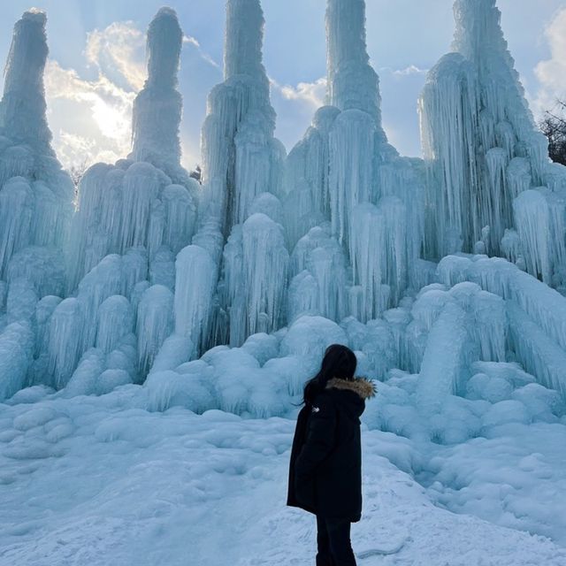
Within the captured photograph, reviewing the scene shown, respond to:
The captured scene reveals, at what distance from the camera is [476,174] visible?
502 inches

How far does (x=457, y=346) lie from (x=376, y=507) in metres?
5.01

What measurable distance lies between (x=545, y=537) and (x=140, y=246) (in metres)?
10.9

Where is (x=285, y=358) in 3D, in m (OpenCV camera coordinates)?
(0.04, 1.40, 8.84)

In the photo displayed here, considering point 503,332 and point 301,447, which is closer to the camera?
point 301,447

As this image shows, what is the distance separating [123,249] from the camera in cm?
1254

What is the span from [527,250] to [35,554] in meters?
11.0

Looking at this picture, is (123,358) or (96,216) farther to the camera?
(96,216)

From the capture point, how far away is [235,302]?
38.2 feet

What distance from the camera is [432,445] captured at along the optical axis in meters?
6.85

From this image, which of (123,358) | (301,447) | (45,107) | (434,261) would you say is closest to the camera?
(301,447)

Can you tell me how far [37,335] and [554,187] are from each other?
42.2 ft

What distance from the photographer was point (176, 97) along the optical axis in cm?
1557

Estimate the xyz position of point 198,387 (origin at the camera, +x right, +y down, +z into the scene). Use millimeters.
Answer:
(-1507, 1870, 8539)

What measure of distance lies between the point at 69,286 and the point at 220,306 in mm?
4164

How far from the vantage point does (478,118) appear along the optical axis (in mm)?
13172

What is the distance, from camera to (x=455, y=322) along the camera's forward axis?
8.97 m

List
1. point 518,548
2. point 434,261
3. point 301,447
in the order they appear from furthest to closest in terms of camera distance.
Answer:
point 434,261 > point 518,548 > point 301,447

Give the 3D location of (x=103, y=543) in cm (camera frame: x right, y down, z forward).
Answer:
(-139, 202, 371)

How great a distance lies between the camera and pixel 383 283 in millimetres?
11164

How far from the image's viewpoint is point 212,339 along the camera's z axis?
38.9 feet

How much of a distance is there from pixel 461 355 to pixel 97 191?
998 cm

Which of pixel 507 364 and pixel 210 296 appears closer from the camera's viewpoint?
pixel 507 364
